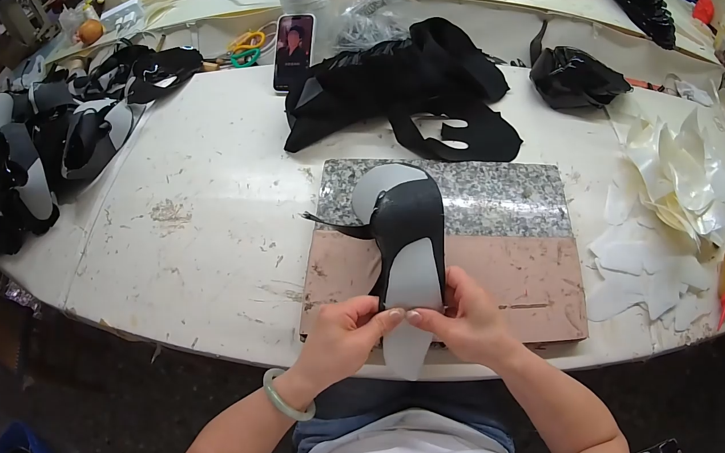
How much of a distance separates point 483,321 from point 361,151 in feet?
1.159

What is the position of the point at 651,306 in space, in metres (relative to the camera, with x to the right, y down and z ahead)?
(0.444, 0.132, 0.397)

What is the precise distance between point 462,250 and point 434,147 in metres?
0.187

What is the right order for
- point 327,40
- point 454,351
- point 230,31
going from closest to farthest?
point 454,351 → point 327,40 → point 230,31

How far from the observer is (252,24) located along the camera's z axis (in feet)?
2.422

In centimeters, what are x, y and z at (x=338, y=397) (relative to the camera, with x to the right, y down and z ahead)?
(-3.5, 25.2, 47.5)

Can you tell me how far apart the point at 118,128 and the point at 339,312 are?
2.196 ft

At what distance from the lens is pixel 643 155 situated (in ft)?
1.597

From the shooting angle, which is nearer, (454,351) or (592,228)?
(454,351)

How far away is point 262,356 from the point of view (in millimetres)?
437

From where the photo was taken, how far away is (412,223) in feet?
1.129

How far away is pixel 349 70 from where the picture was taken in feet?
1.728

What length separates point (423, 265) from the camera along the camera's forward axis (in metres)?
0.349

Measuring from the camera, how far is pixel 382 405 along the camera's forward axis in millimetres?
476

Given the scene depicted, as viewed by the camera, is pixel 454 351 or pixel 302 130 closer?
pixel 454 351

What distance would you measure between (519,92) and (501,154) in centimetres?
18.1

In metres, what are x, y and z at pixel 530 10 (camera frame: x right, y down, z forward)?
(0.392, -0.492, 0.634)

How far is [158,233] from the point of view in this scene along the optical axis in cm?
53.9

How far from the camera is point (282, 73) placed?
642 mm

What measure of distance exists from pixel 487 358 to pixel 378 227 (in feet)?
0.548

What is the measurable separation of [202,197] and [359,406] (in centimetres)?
42.5

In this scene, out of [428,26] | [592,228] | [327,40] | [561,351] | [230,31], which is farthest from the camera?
[230,31]
